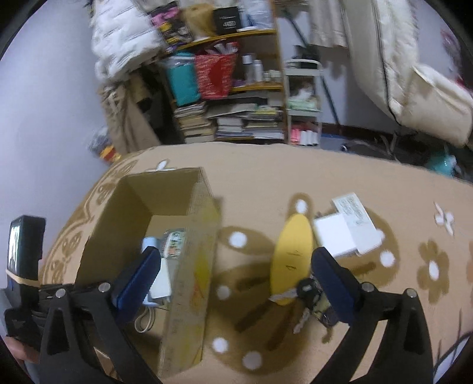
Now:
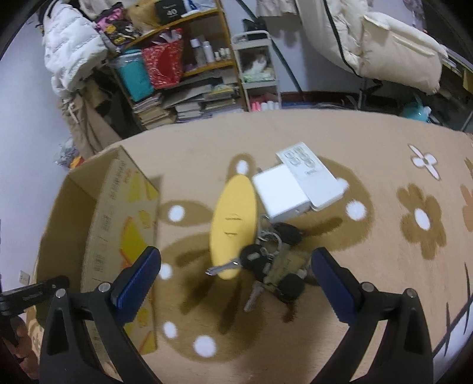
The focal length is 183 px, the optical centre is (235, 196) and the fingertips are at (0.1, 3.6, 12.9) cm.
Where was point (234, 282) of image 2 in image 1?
[287, 308]
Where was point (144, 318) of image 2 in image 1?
[199, 333]
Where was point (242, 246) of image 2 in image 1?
[299, 279]
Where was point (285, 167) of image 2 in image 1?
[341, 215]
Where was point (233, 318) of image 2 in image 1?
[282, 338]
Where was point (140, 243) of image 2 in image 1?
[206, 265]
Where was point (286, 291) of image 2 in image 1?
[329, 318]
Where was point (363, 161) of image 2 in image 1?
[397, 215]
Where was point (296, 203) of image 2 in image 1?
[346, 249]
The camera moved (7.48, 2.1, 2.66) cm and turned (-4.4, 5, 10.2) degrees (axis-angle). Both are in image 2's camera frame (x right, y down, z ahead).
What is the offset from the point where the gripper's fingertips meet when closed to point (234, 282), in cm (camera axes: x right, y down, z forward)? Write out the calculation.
In image 1: (287, 308)
Lens distortion: too large to triangulate
Estimated depth ≈ 18.8 cm
Right of the camera ≈ -0.1 cm
Down from the camera ≈ 9.6 cm
From the fingertips = (right, down, depth) − fingertips = (-0.1, 9.6, 18.8) − (0.1, 3.6, 12.9) = (-0.2, 6.0, 5.9) cm
Between the fingers? no
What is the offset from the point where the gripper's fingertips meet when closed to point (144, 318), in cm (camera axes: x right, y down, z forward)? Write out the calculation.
In image 1: (199, 333)
Lens distortion: too large to triangulate
Estimated depth ≈ 15.6 cm
Right of the camera ≈ -10.4 cm
Down from the camera ≈ 14.0 cm
From the fingertips = (right, down, depth) − fingertips = (-10.4, 14.0, 15.6) − (0.1, 3.6, 12.9) = (-10.5, 10.4, 2.7) cm
Between the fingers? no
